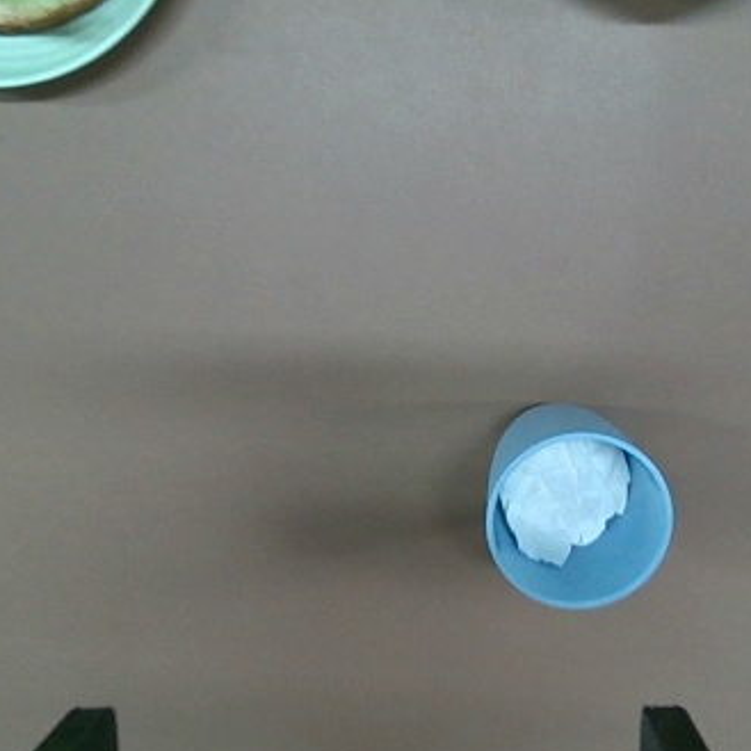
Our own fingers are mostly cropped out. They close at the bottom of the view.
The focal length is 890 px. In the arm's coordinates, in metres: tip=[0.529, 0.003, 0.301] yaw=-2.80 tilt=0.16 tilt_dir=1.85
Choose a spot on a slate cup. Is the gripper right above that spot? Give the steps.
Slate cup: pixel (631, 553)
Where the gripper would land: (423, 363)
Gap right in the picture ≈ 0.093 m
Gap up in the picture ≈ -0.071 m
Picture right, in the arm's axes = (cos(yaw), sin(yaw)) = (cos(-2.80), sin(-2.80)) = (-0.942, -0.335)
Picture up, in the arm's axes = (-sin(yaw), cos(yaw)) = (0.335, -0.942)
Move = gap right × picture right + gap up × picture up = 0.093 × (-0.942, -0.335) + (-0.071) × (0.335, -0.942) = (-0.111, 0.036) m
Target = tip + move = (0.529, 0.003) + (-0.111, 0.036) = (0.418, 0.039) m
Distance to move = √((-0.111)² + 0.036²) = 0.117 m
Lined up (within 0.02 m)? 0.117 ≥ 0.02, so no
